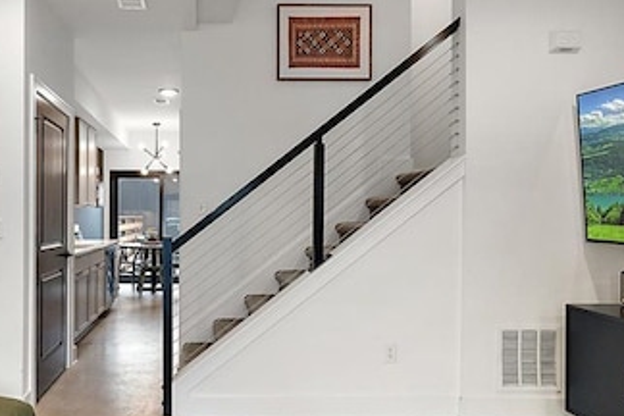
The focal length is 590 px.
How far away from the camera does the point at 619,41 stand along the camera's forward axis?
4075 millimetres

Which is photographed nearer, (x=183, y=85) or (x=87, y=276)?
(x=183, y=85)

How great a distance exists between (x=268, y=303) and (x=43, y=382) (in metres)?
1.67

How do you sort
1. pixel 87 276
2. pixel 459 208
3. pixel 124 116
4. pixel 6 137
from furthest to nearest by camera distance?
pixel 124 116
pixel 87 276
pixel 459 208
pixel 6 137

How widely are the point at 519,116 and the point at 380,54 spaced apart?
153 cm

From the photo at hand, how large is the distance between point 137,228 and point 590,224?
7715mm

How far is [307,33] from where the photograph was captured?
5005 mm

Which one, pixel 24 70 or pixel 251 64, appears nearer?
pixel 24 70

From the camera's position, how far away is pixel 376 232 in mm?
3808

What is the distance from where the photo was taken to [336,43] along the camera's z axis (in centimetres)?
505

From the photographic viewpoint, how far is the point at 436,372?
12.8 feet

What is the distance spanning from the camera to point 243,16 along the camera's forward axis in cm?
490

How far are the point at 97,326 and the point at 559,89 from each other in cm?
497

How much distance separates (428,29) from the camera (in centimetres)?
543

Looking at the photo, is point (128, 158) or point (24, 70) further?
point (128, 158)

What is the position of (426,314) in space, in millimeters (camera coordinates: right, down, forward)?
(678, 668, 3875)

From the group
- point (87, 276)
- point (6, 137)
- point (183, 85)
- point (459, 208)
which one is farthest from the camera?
point (87, 276)

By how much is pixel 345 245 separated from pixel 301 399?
1.00 metres

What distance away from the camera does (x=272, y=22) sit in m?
4.96

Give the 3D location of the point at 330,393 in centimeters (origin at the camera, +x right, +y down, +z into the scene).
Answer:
(9, 116, 376)

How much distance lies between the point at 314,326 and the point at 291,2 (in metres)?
2.72

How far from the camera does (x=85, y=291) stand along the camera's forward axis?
18.7 ft

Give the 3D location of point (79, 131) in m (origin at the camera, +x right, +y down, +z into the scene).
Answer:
(-2.34, -0.77, 5.65)
